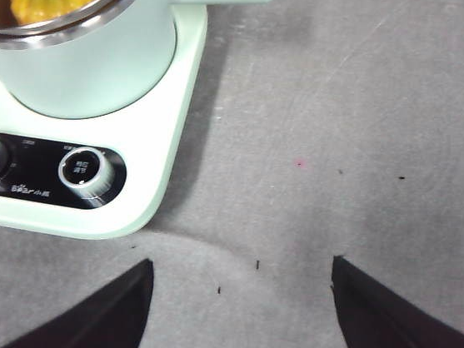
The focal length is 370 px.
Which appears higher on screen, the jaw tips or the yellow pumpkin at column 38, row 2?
The yellow pumpkin at column 38, row 2 is higher in the 2D image.

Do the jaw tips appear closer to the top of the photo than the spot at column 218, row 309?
Yes.

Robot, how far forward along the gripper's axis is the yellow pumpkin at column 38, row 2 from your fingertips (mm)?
214 mm ahead.

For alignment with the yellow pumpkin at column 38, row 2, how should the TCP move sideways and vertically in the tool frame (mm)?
About 155 mm left and 95 mm up.

